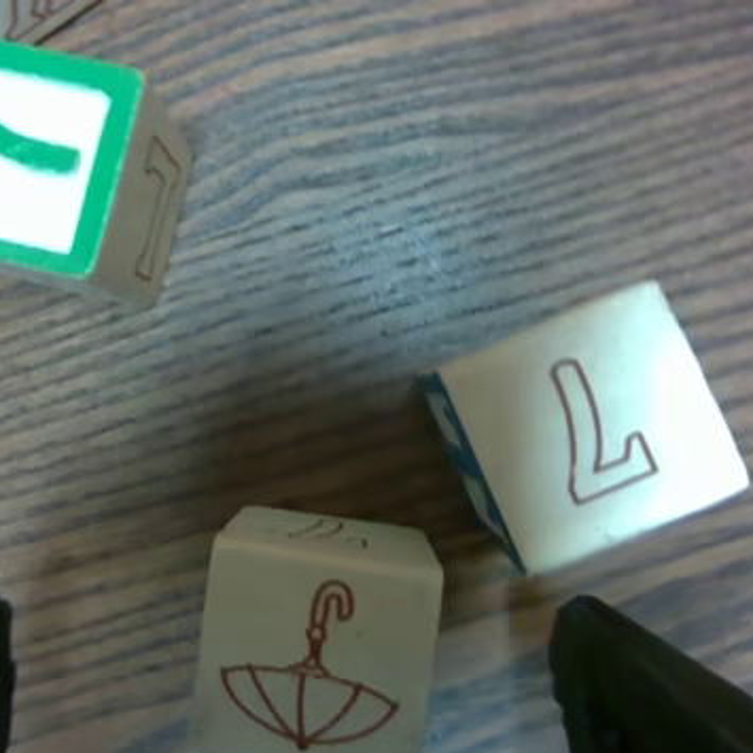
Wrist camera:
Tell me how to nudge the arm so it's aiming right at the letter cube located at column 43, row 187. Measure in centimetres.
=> left by 3.4, up by 5.6
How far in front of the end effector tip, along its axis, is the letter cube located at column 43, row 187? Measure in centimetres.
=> 2.1
